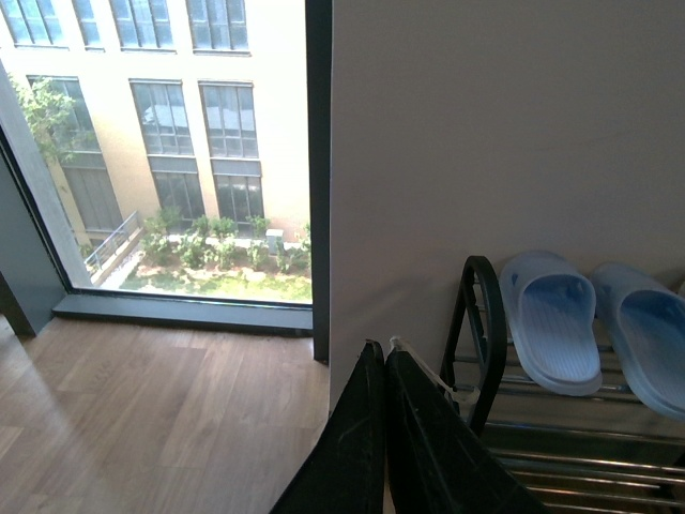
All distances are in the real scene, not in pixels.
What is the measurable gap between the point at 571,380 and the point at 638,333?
14.0cm

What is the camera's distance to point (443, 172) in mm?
551

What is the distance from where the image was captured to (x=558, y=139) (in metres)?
0.512

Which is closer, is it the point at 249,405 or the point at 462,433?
the point at 462,433

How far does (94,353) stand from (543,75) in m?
1.271

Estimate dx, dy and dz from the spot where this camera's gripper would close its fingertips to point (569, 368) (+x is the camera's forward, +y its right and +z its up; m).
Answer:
(0.345, 0.231, -0.090)

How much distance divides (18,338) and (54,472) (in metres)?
0.541

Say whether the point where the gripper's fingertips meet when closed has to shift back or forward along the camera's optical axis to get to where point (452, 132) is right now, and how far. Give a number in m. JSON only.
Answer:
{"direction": "forward", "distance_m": 0.419}

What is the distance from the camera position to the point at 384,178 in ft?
1.850

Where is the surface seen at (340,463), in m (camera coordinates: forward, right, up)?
(0.062, 0.000, -0.029)

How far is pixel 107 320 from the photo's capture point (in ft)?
4.271

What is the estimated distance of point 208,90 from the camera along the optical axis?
2.968 feet

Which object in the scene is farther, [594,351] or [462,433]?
[594,351]

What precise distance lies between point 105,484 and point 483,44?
3.417 feet

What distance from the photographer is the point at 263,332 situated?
4.128 ft

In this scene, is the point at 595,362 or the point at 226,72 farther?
the point at 226,72

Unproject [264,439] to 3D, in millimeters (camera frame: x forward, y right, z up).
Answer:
(965, -175, -401)

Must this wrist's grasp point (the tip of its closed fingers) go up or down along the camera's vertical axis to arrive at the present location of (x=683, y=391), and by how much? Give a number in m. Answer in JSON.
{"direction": "down", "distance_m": 0.111}

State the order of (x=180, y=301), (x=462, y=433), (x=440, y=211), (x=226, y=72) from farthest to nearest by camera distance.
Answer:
(x=180, y=301) → (x=226, y=72) → (x=440, y=211) → (x=462, y=433)

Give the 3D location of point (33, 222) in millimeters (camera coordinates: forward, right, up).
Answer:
(1183, -863, 114)

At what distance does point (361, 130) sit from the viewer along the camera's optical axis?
0.532m

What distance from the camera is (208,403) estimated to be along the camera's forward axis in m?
1.054

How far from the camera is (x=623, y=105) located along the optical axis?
1.588 ft

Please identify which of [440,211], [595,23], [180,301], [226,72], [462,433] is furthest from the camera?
[180,301]

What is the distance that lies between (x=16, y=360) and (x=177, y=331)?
43.4cm

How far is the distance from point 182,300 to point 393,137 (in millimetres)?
1022

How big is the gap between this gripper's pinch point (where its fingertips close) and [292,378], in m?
1.072
